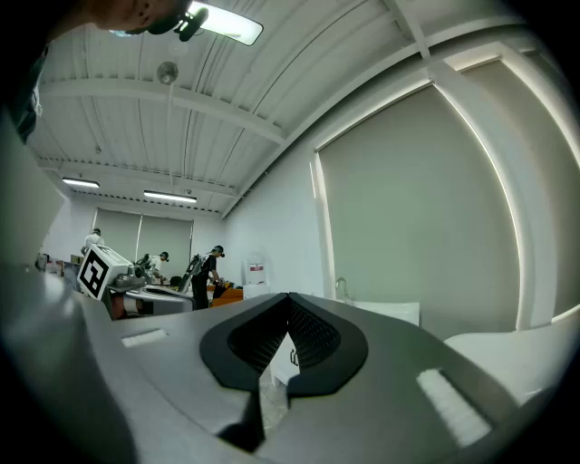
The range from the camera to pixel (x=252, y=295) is 170 cm.
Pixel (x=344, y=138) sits 131 cm from the camera.
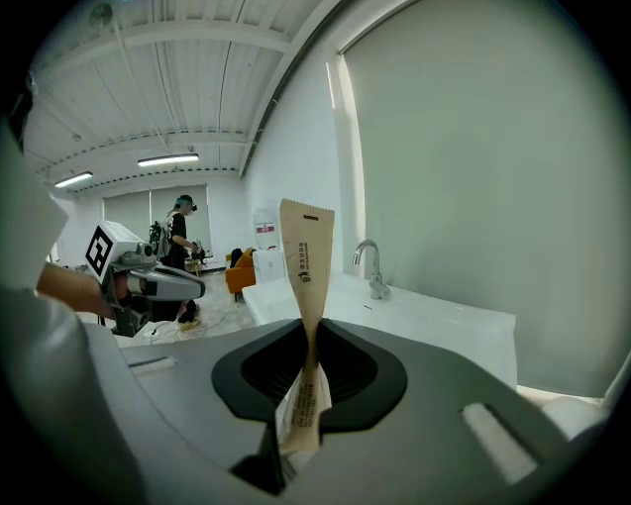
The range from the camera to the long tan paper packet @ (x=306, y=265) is 11 cm.
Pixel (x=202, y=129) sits 163 cm from the camera.
